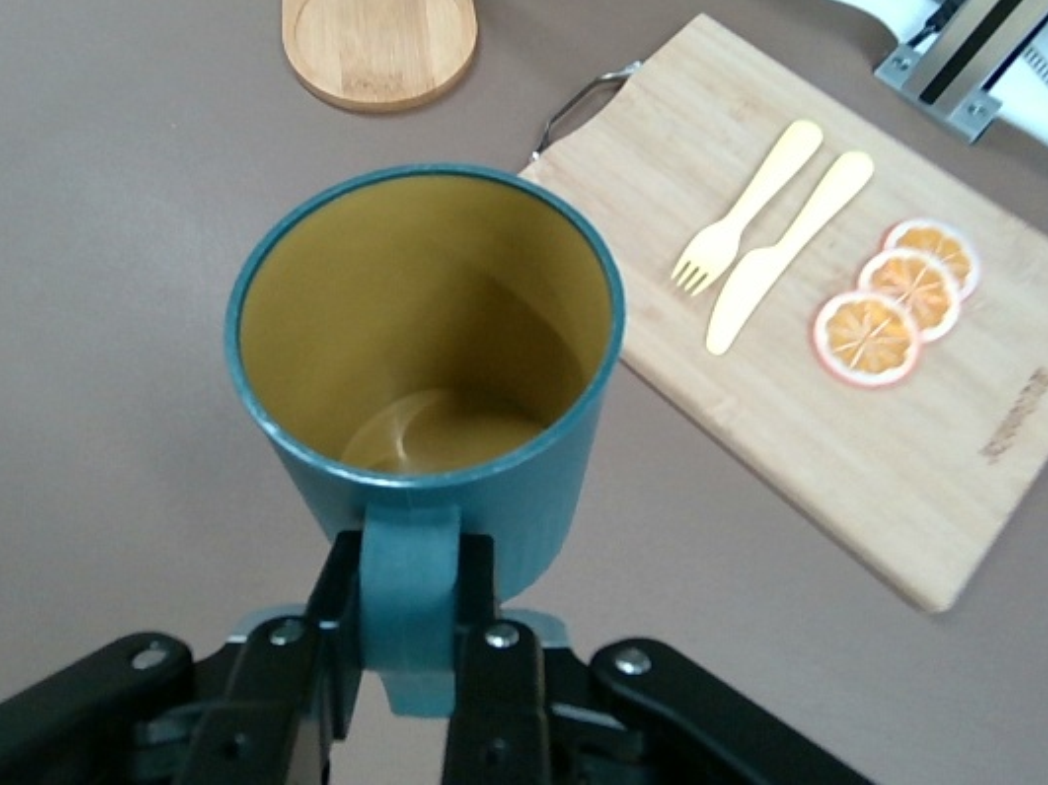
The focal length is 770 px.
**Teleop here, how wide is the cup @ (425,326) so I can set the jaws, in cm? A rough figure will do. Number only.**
7

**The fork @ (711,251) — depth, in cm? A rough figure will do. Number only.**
45

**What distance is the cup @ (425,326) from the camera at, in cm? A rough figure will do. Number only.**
22

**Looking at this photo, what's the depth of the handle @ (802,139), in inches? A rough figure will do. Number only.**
19

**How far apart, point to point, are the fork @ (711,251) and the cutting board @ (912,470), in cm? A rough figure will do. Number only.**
16

